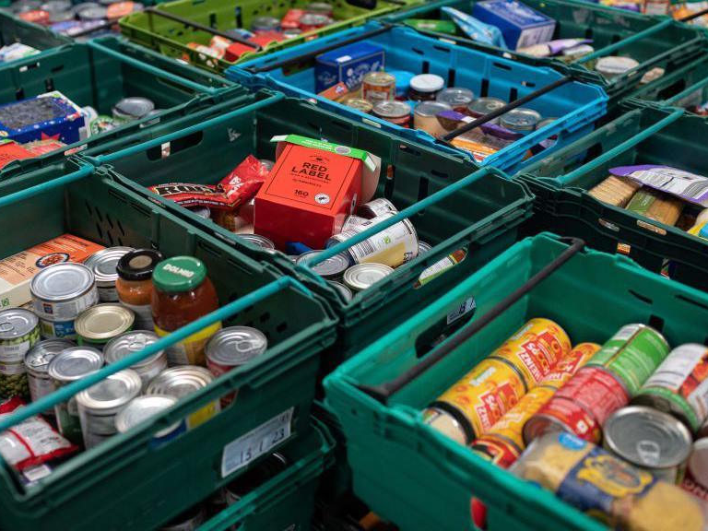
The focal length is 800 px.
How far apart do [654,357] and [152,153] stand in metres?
1.71

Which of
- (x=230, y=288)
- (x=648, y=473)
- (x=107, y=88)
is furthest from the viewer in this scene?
(x=107, y=88)

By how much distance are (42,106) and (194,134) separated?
731mm

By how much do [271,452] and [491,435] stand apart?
1.86ft

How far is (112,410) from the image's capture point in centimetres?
168

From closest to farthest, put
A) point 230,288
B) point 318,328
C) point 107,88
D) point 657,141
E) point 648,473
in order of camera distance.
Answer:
point 648,473 < point 318,328 < point 230,288 < point 657,141 < point 107,88

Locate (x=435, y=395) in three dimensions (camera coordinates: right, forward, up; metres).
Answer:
(0.19, 1.88, -0.30)

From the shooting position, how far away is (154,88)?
3455 mm

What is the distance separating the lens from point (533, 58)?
338 cm

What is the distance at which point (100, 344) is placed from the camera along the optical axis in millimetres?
1958

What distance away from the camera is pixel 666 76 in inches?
133

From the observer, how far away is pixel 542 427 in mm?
1644

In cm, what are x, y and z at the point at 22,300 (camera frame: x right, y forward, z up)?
(-93, 220, -10)

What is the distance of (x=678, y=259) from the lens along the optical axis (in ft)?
7.43

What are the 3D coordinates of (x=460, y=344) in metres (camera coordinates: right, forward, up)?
(0.24, 1.83, -0.18)

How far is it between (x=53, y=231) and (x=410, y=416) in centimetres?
152

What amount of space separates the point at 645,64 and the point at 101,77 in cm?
233

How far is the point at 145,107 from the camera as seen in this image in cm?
331

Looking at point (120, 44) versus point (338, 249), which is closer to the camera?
point (338, 249)

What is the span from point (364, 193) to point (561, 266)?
0.81m

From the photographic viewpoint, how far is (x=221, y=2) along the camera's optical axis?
165 inches

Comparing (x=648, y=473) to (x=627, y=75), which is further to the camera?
(x=627, y=75)

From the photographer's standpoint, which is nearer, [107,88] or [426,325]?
[426,325]
